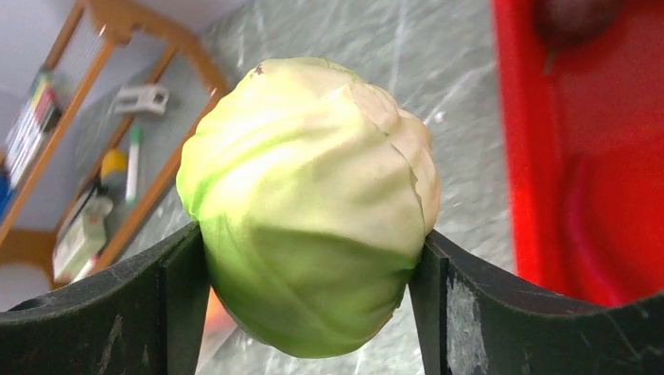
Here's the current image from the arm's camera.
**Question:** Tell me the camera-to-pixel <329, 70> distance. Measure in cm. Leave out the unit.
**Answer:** 11.9

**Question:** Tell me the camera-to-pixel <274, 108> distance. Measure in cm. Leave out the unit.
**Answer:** 11.0

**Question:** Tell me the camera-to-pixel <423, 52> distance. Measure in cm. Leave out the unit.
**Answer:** 38.9

